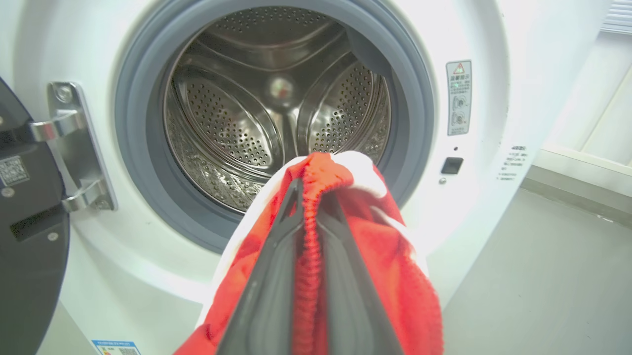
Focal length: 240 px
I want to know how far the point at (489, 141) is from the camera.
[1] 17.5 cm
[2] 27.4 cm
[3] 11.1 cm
[2]
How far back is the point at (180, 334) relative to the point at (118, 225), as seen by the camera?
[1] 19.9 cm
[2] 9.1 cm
[2]
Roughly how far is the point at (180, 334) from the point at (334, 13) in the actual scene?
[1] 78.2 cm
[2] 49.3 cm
[2]
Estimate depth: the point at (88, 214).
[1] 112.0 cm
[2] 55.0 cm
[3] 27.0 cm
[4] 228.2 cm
[3]
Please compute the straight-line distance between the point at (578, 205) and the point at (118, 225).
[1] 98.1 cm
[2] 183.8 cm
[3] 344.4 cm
[2]
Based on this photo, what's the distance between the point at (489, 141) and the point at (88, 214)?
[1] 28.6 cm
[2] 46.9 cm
[2]
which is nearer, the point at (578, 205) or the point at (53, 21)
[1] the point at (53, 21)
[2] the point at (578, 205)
[1]
